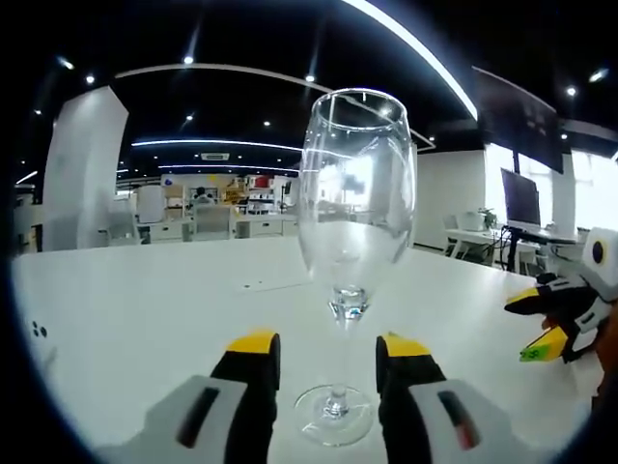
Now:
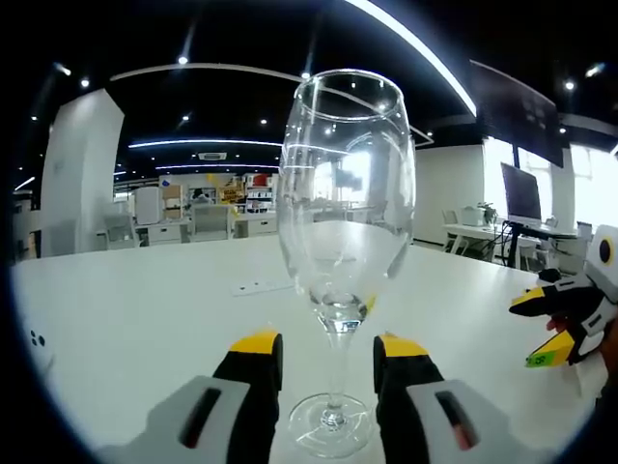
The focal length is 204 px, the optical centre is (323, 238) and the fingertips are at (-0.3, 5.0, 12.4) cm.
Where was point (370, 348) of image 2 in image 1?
[372, 346]
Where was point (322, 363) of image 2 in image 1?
[325, 357]
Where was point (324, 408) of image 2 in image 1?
[328, 397]
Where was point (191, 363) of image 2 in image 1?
[192, 360]
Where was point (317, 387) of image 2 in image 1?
[320, 378]
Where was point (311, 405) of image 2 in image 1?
[315, 395]
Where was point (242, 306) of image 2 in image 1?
[244, 305]
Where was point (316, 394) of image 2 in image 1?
[319, 386]
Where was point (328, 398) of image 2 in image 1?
[332, 389]
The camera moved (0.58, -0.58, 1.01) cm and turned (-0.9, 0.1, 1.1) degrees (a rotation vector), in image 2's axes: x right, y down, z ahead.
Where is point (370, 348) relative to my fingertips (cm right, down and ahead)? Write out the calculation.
Match in image 1: (372, 346)
Lens distortion: too large to triangulate
Depth by eye ≈ 21.7 cm
Right of the camera ≈ 5.7 cm
Down from the camera ≈ 13.3 cm
From the fingertips = (right, down, depth) - fingertips = (5.7, 13.3, 21.7) - (-0.3, 5.0, 12.4) = (6.0, 8.3, 9.3) cm
Between the fingers? no
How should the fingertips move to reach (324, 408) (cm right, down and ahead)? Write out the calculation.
Match in image 1: (328, 397)
Lens distortion: too large to triangulate
Depth by eye ≈ 13.2 cm
Right of the camera ≈ 0.1 cm
Down from the camera ≈ 14.8 cm
From the fingertips = (right, down, depth) - fingertips = (0.1, 14.8, 13.2) - (-0.3, 5.0, 12.4) = (0.4, 9.8, 0.8) cm
Between the fingers? no
